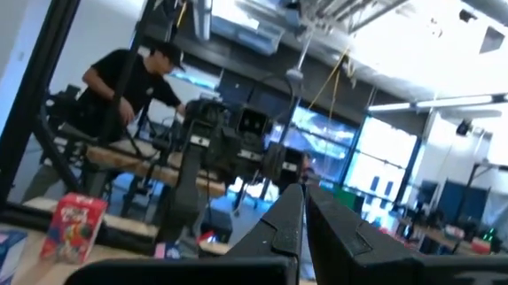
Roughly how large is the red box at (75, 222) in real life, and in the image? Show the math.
Physical size: about 12.7 cm
Edge pixels: (63, 261), (84, 196)
Size in pixels = sqrt((84 - 63)^2 + (261 - 196)^2) = 68 px
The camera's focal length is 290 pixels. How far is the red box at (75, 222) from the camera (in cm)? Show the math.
Depth = focal length * physical size / size in pixels = 290 * 12.7 / 68 = 54.2 cm
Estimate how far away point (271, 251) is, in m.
0.06
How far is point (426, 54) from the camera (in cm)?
319.3
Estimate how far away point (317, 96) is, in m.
4.31
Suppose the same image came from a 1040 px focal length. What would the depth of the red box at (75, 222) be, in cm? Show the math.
Depth = focal length * physical size / size in pixels = 1040 * 12.7 / 68 = 194.2 cm
